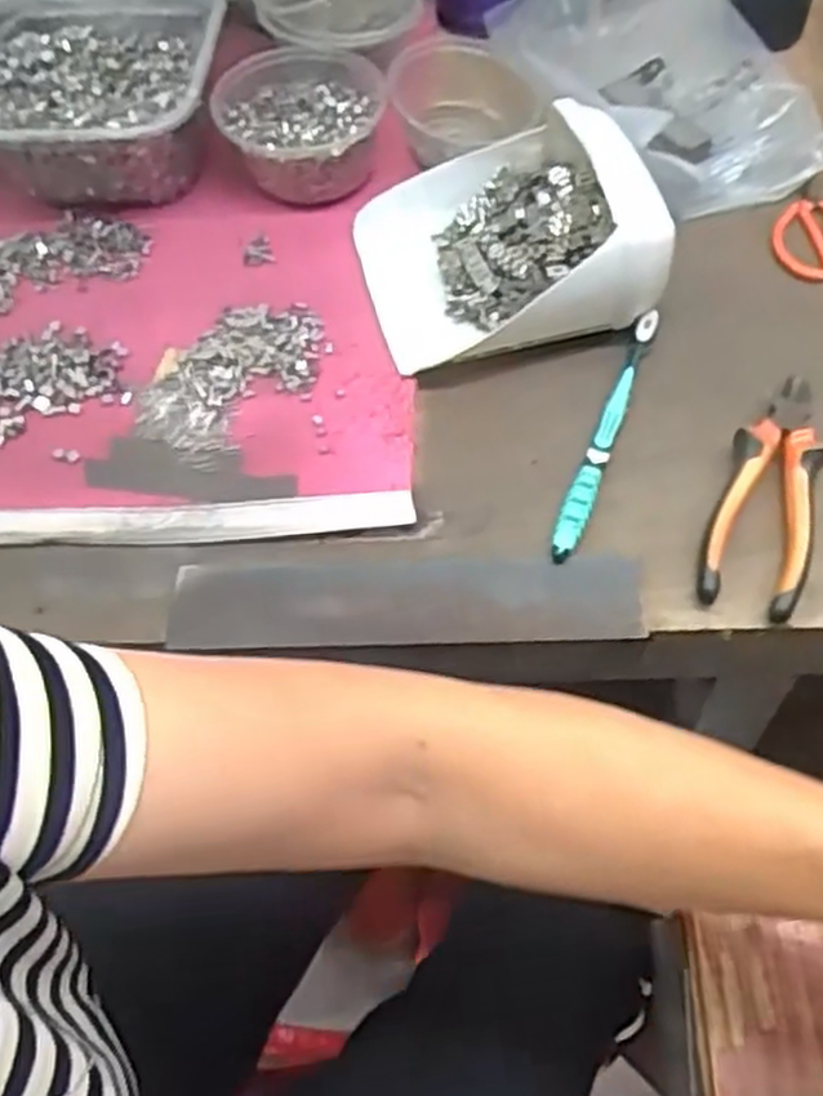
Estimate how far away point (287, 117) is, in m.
0.618
